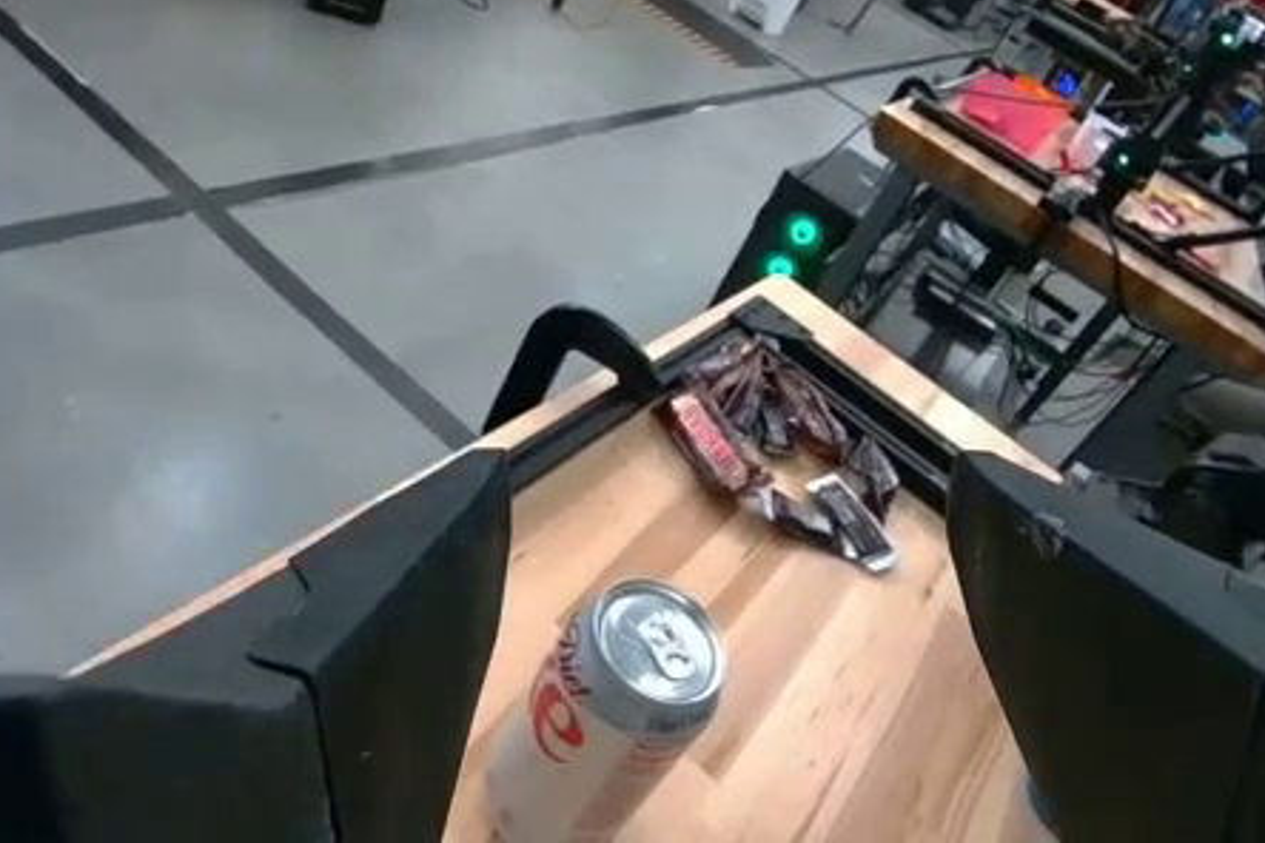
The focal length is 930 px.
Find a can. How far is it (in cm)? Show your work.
Pixel: (622, 702)
Edges: (533, 678), (670, 764)
Size in the image = √((670 − 533)² + (764 − 678)²) = 162 px
Real size ≈ 6.0 cm
Distance from the camera = focal length × real size / size in the image = 930 × 6.0 / 162 = 34.4 cm
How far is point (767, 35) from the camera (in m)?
5.45
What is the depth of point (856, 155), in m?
2.42
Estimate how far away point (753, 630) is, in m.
0.54
